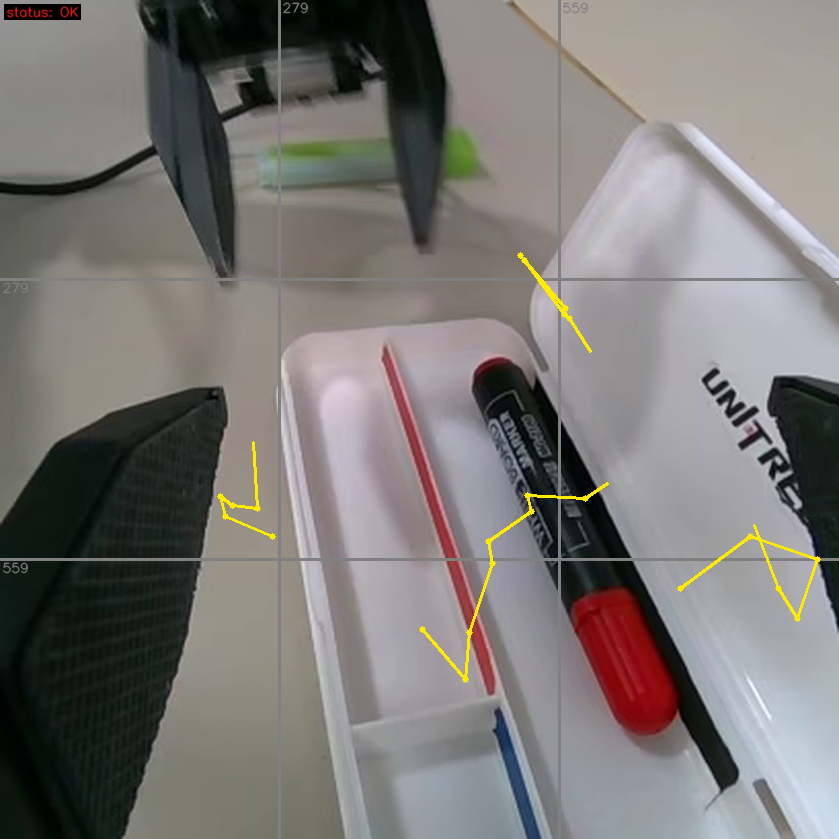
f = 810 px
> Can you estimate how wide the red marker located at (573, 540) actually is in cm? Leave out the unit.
1.6
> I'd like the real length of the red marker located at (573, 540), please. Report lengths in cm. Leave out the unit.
12.4
